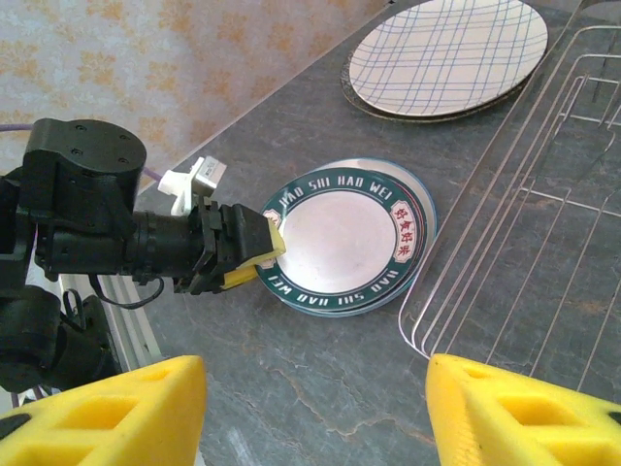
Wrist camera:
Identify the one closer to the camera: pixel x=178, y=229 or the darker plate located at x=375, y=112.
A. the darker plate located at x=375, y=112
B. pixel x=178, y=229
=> B. pixel x=178, y=229
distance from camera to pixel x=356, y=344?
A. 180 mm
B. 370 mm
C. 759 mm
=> B. 370 mm
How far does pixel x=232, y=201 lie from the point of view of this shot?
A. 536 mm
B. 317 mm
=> A. 536 mm
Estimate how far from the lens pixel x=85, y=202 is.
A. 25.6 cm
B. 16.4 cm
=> A. 25.6 cm
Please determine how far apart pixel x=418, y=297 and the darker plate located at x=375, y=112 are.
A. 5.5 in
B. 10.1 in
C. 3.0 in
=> B. 10.1 in
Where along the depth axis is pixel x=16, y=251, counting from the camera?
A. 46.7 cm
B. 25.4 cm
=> B. 25.4 cm
